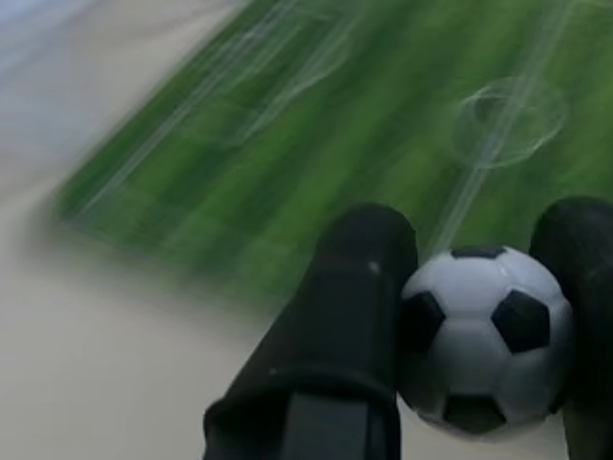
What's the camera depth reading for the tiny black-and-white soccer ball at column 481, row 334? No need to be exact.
Its depth is about 3 inches.
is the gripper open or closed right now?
it's partly open, with its fingers closed around an object between them.
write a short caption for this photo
a robot gripper holds a little soccer ball near a green mat printed like a soccer pitch.
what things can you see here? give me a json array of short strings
["soccer ball", "black gripper fingers", "green mat with soccer field markings", "pale surface"]
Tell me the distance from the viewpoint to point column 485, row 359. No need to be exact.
Approximately 3 inches.
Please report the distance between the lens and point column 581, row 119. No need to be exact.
That's 10 inches.
